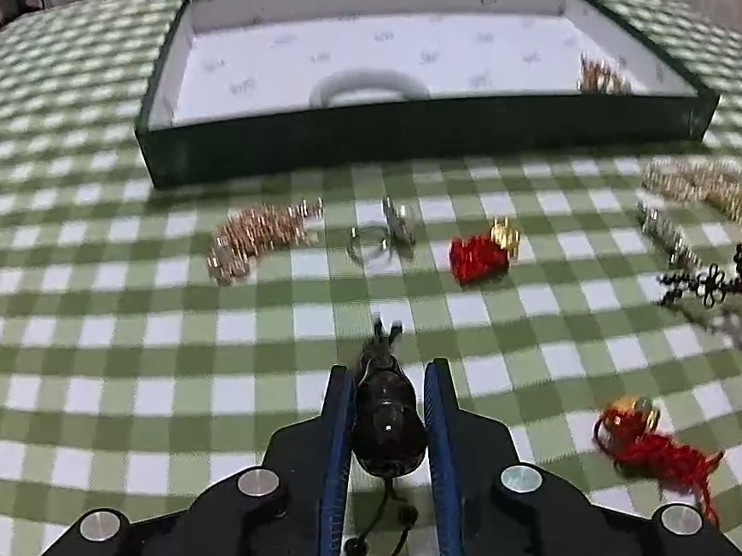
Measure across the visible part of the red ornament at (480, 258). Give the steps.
Real size ≈ 2.3 cm
Edges: (450, 263), (508, 255)
Apparent size = √((508 - 450)² + (263 - 255)²) = 59 px
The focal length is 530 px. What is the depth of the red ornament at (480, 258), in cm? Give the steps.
Depth = focal length · real size / apparent size = 530 · 2.3 / 59 = 20.7 cm
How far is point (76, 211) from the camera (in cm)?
22.6
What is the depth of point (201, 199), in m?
0.234
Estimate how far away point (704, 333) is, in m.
0.188
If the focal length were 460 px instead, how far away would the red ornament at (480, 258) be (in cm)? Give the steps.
Depth = focal length · real size / apparent size = 460 · 2.3 / 59 = 17.9 cm
